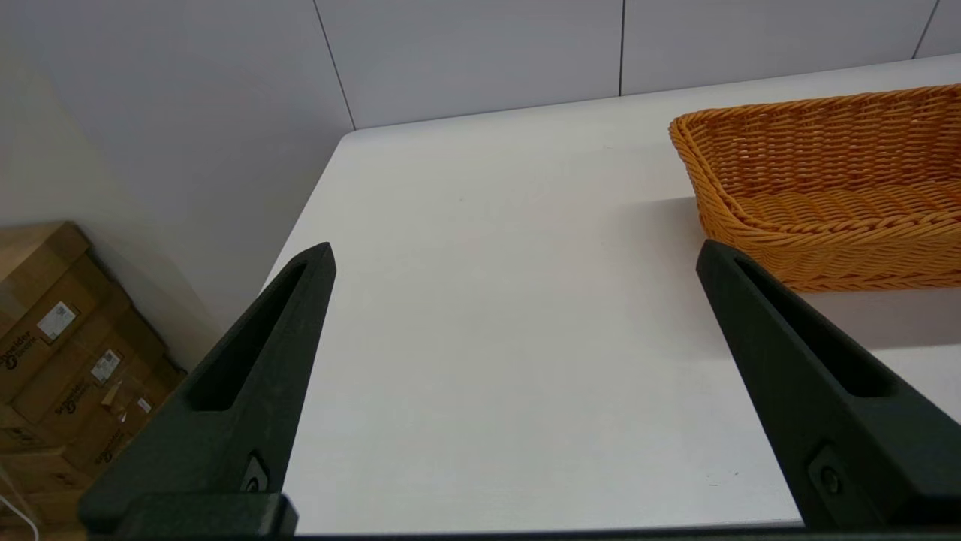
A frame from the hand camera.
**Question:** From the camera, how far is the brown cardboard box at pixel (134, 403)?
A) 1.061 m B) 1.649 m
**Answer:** A

